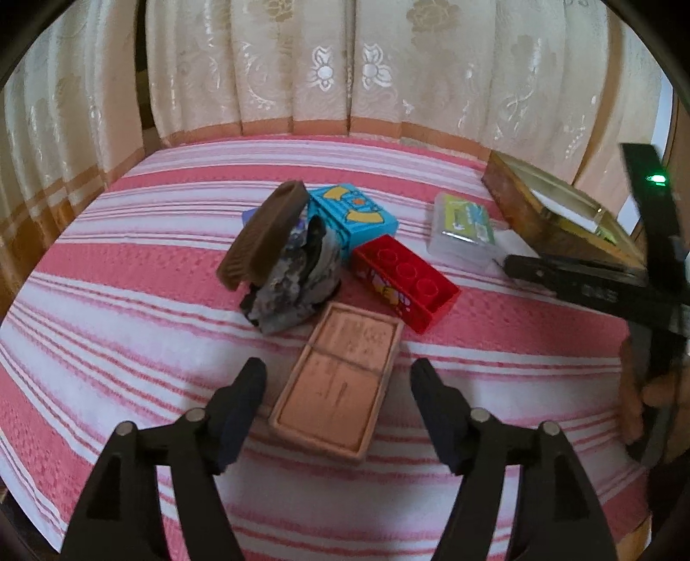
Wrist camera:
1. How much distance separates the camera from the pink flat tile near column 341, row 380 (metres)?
0.108
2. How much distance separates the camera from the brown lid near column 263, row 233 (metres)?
0.133
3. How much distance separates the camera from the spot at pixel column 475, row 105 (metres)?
0.315
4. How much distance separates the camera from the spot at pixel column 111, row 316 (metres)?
0.137
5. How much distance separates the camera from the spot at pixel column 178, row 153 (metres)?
0.355
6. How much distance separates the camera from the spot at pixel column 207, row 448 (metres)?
0.061
